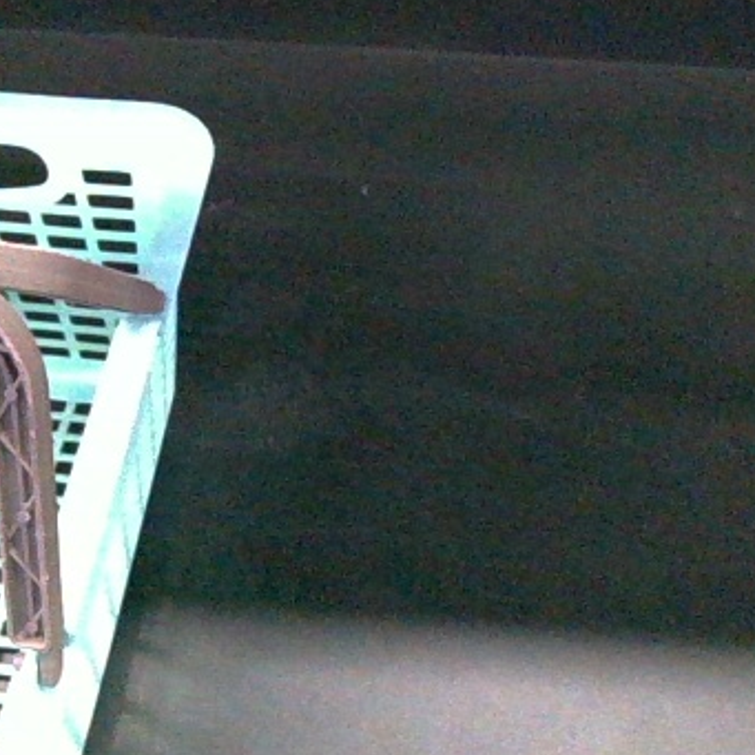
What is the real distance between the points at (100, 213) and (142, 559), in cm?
18.6
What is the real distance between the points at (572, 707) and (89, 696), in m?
0.248
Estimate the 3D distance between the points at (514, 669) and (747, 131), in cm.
62.2
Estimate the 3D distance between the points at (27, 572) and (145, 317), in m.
0.115
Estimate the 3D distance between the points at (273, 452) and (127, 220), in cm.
16.8
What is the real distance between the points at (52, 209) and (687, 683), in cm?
42.1
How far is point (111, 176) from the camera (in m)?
0.440
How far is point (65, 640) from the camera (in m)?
0.262
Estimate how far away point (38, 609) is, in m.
0.247
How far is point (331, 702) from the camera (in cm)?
45.7
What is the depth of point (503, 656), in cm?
46.0
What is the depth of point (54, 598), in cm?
24.9
